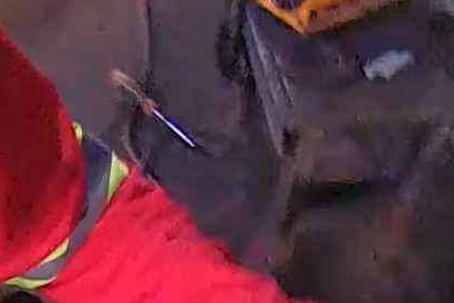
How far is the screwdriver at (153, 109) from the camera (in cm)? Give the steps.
Edge pixels: (110, 71), (197, 149)
True span across the line of sight: about 21.9 cm
Span in the image = sqrt((197 - 110)^2 + (149 - 71)^2) = 117 px
Focal length: about 640 px
Distance = focal length * true span / span in the image = 640 * 21.9 / 117 = 119.8 cm
